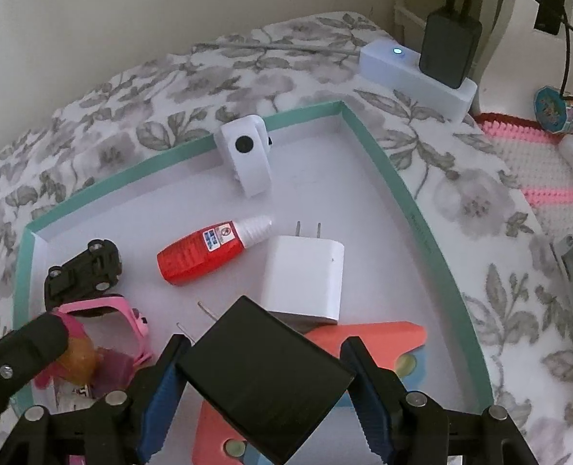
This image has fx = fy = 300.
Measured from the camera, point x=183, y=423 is 137 millimeters away.
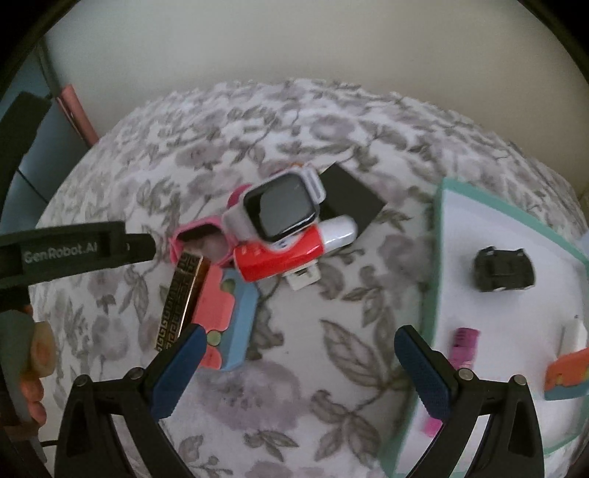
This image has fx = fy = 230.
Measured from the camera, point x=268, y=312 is 154 millimeters away.
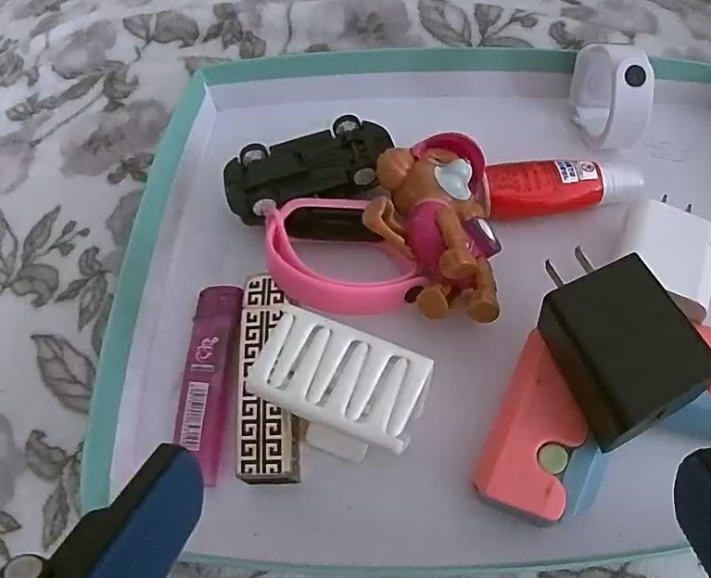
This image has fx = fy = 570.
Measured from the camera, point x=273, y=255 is 207 millimeters away.
